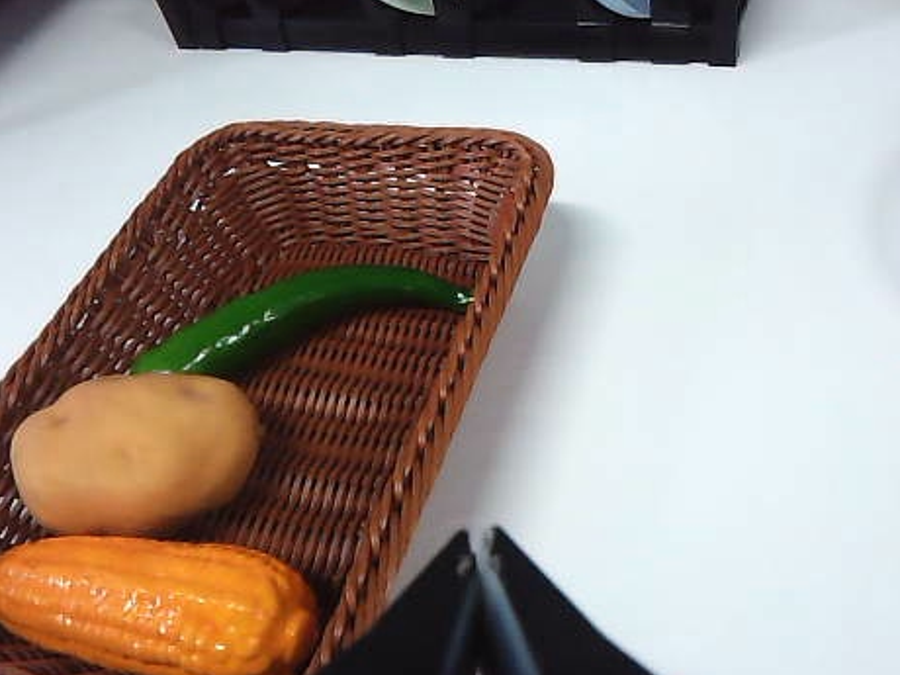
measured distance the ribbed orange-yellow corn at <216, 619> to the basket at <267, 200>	254 millimeters.
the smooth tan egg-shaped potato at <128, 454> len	90 millimeters.
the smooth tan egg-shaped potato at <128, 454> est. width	62 millimeters.
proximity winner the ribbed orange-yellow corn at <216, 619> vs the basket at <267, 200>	The ribbed orange-yellow corn.
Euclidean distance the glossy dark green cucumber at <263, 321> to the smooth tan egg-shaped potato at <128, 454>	94 millimeters.
